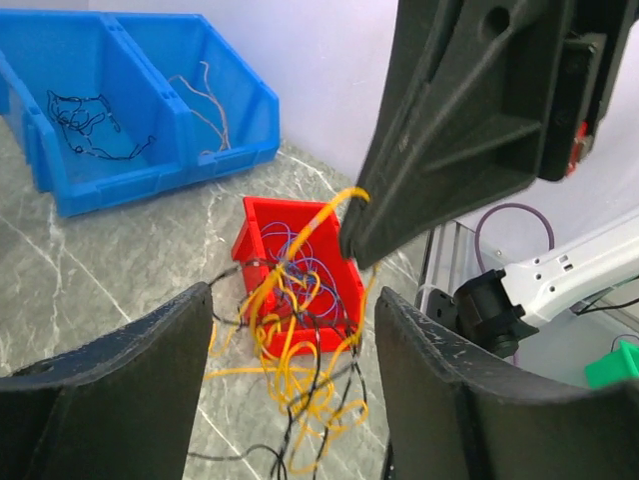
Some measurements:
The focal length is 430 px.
- the blue bin at (149, 180) → pixel (124, 43) length: 18.5cm
- which farther pixel (287, 422) or pixel (124, 43): pixel (124, 43)
- 3D distance between pixel (625, 176) and pixel (287, 422): 60.5cm
- range pixel (95, 51) to pixel (229, 263): 34.0cm
- the blue bin at (149, 180) depth (from camera): 50.0cm
- distance camera to pixel (167, 389): 9.8cm
